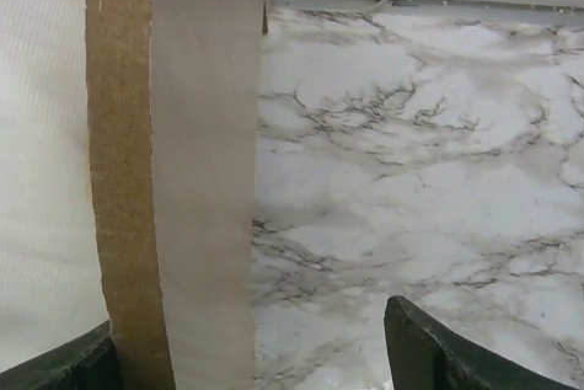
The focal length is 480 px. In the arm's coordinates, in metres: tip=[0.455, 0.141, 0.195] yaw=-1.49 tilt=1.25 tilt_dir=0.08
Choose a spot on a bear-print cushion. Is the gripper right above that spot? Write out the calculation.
Bear-print cushion: at (0, 267)
Where the gripper would land: (290, 377)
Offset right in the image ~ -0.087 m
Offset up in the image ~ 0.013 m
Image right, in the arm's axes = (cos(yaw), sin(yaw)) = (cos(-1.49), sin(-1.49)) = (0.081, -0.997)
Image up, in the arm's axes = (-sin(yaw), cos(yaw)) = (0.997, 0.081)
Move = offset right * image right + offset up * image up = -0.087 * (0.081, -0.997) + 0.013 * (0.997, 0.081) = (0.006, 0.088) m
Goal = tip + move = (0.455, 0.141) + (0.006, 0.088) = (0.461, 0.229) m
Distance to move = sqrt(0.006**2 + 0.088**2) = 0.088 m
Lined up (within 0.02 m)? 0.088 >= 0.02, so no
